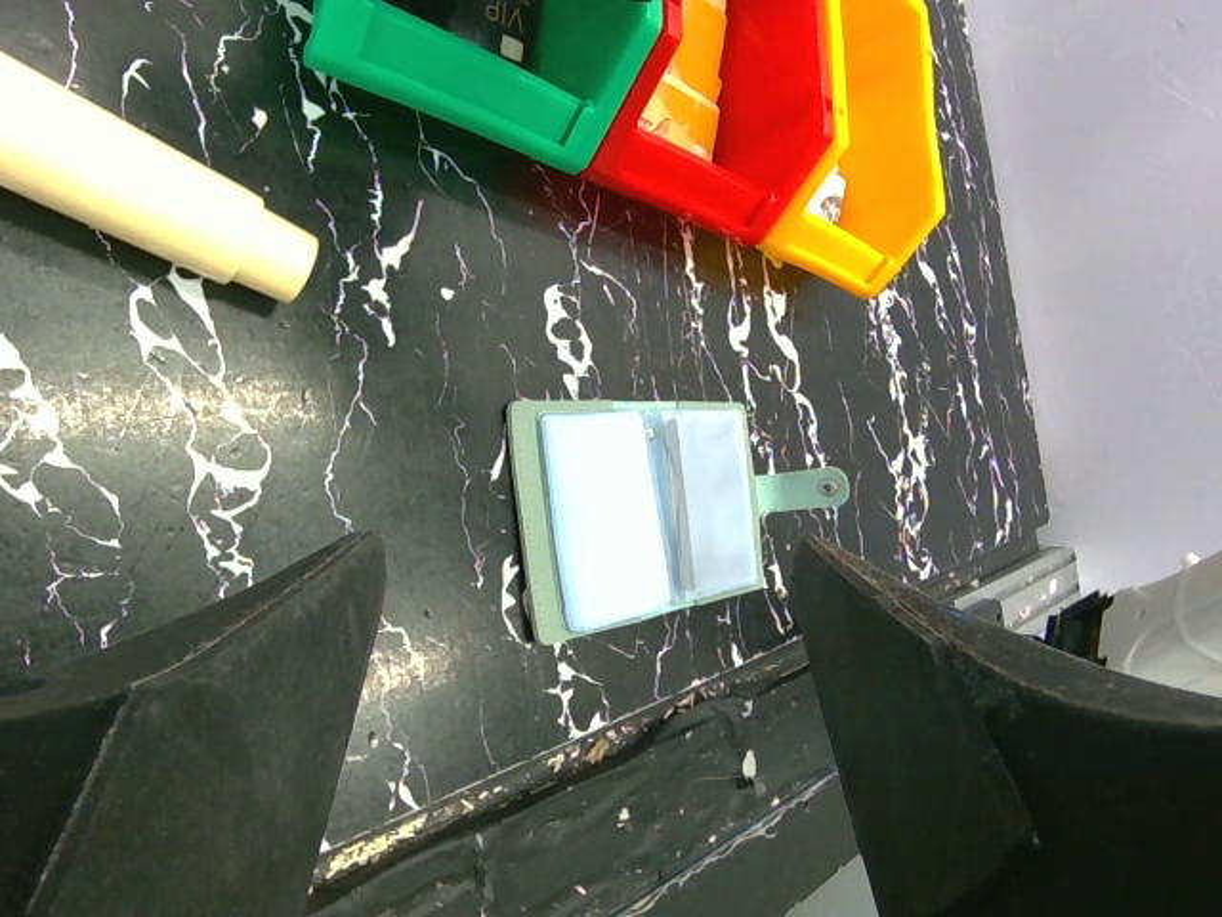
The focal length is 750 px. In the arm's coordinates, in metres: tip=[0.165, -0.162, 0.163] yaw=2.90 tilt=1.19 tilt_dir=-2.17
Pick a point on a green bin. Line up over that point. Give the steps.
Green bin: at (548, 113)
Going straight down, the gripper lands at: (304, 572)
Error right in the image: about 0.066 m
Error up in the image: about 0.184 m
Image right, in the arm's axes = (cos(yaw), sin(yaw)) = (cos(2.90), sin(2.90)) = (-0.971, 0.239)
Image up, in the arm's axes = (-sin(yaw), cos(yaw)) = (-0.239, -0.971)
Move = error right * image right + error up * image up = 0.066 * (-0.971, 0.239) + 0.184 * (-0.239, -0.971) = (-0.108, -0.163) m
New position = tip + move = (0.165, -0.162) + (-0.108, -0.163) = (0.057, -0.325) m
Distance to move = sqrt((-0.108)^2 + (-0.163)^2) = 0.196 m
Already lined up (within 0.02 m)? 0.196 >= 0.02, so no
